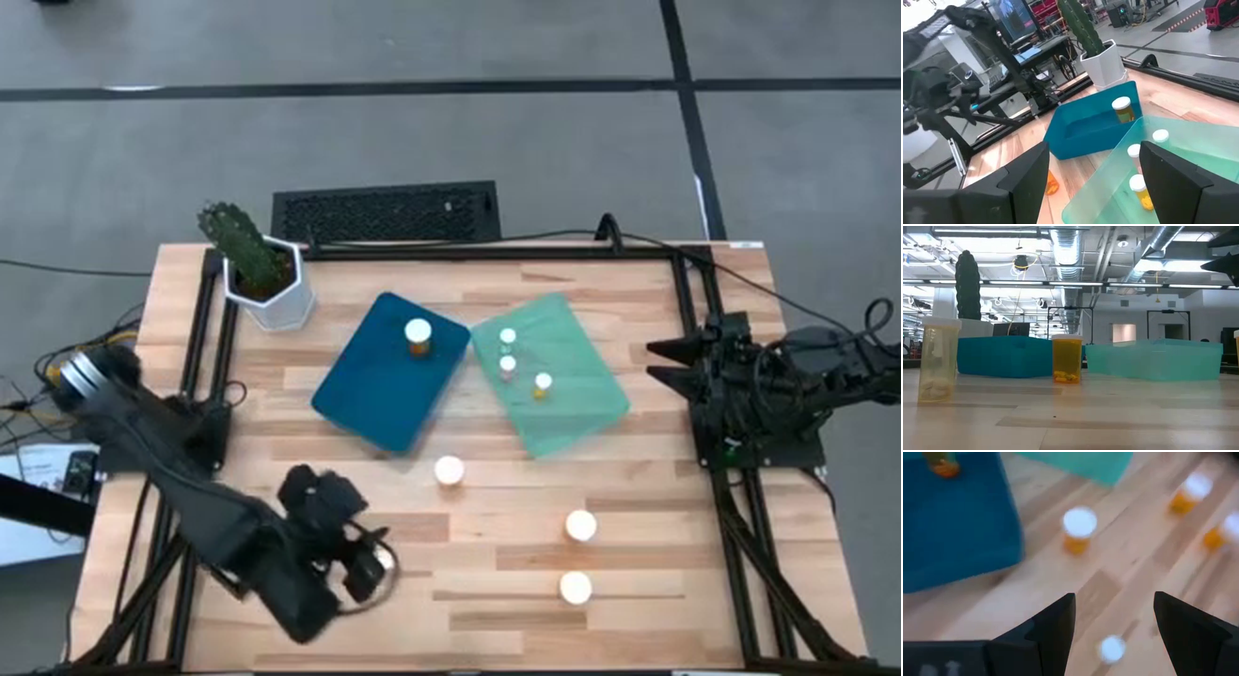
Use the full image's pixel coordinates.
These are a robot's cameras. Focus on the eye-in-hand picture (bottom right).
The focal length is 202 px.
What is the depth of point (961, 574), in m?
0.264
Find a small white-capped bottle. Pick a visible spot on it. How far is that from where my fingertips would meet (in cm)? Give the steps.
Where the fingertips would meet: pixel (1113, 601), depth ~ 11.0 cm
Small white-capped bottle: pixel (1111, 649), depth ~ 22.5 cm
Ahead = object depth - fingertip depth = 22.5 - 11.0 = 11.5 cm
Right of the fingertips ~ 0.8 cm
Down from the fingertips ~ 7.4 cm
Straight-line distance = sqrt(ahead**2 + right**2 + down**2) = sqrt(11.5**2 + 0.8**2 + 7.4**2) = 13.7 cm
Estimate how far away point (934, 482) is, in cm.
32.4
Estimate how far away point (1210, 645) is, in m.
0.060
